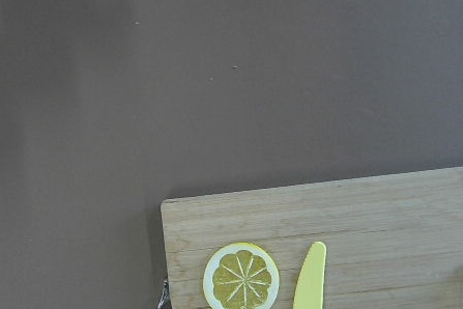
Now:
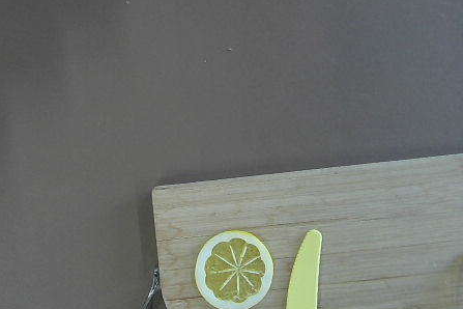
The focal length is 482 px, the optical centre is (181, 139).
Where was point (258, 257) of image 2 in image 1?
[264, 269]
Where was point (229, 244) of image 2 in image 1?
[236, 256]
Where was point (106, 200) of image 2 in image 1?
[116, 213]
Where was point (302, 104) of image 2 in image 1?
[306, 119]
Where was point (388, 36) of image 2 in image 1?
[389, 53]
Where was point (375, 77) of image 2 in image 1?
[376, 92]
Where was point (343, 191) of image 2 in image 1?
[346, 204]
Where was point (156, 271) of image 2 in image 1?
[166, 282]
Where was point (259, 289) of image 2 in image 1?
[265, 300]
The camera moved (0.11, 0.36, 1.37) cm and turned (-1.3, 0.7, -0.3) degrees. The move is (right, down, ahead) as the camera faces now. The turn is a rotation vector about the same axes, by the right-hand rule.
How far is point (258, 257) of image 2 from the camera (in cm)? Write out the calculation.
In image 1: (264, 269)
Lens distortion: small
Corrected for the turn = (264, 269) rotated by (1.3, -0.7, 0.3) degrees = (257, 258)
Shift in x = 257 − 258 = -1 px, too small to triangulate
Estimated depth ≈ 35.8 cm
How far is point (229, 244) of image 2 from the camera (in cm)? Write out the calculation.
In image 1: (236, 256)
Lens distortion: small
Corrected for the turn = (236, 256) rotated by (1.3, -0.7, 0.3) degrees = (229, 245)
Shift in y = 245 − 244 = 1 px, too small to triangulate
Estimated depth ≈ 35.9 cm
